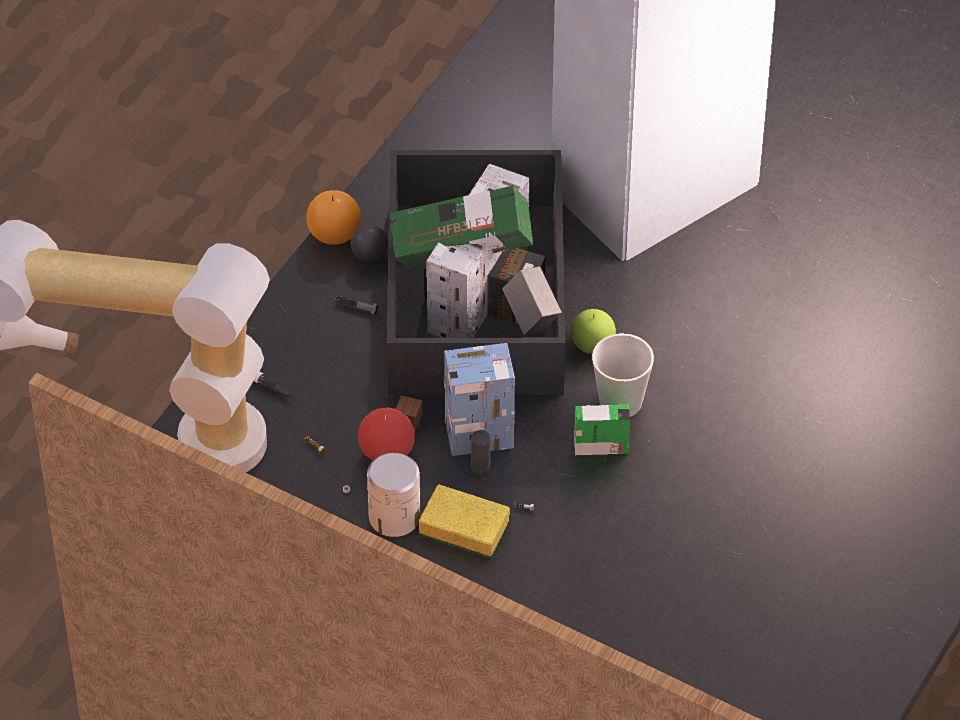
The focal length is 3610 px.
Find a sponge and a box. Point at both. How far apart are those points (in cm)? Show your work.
Sponge: at (464, 521), depth ~ 515.5 cm
Box: at (479, 396), depth ~ 517.6 cm
Gap in the image plane ~ 17.9 cm
Depth gap = 517.6 - 515.5 = 2.1 cm
Straight-line distance = sqrt(gap in the image plane**2 + depth gap**2) = sqrt(17.9**2 + 2.1**2) = 18.0 cm
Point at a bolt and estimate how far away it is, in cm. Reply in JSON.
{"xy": [358, 304], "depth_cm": 544.2}
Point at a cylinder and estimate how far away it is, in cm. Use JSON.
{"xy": [480, 451], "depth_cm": 521.3}
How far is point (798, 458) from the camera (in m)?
5.273
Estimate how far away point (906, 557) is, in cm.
516.0
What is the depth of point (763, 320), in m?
5.438
